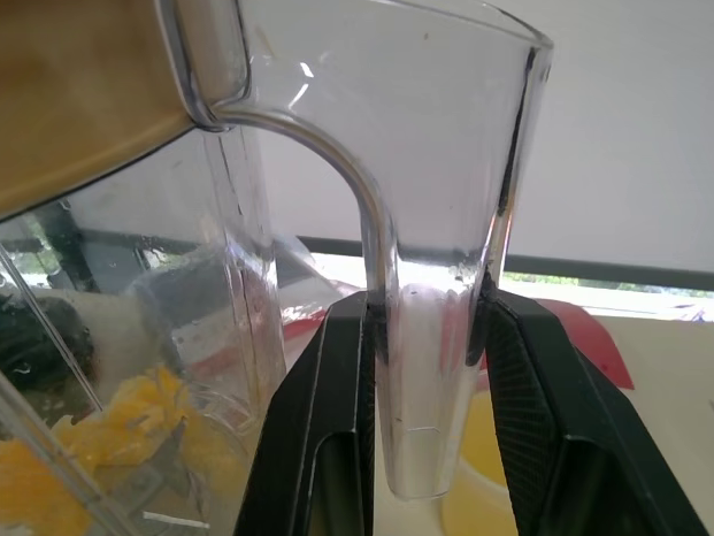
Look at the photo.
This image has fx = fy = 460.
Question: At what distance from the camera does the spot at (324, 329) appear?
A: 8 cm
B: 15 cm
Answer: A

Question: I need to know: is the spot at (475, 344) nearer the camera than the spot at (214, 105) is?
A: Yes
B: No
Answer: B

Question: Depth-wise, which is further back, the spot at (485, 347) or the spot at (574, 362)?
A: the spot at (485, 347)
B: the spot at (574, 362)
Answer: A

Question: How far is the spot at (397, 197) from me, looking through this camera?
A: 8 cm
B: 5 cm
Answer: A

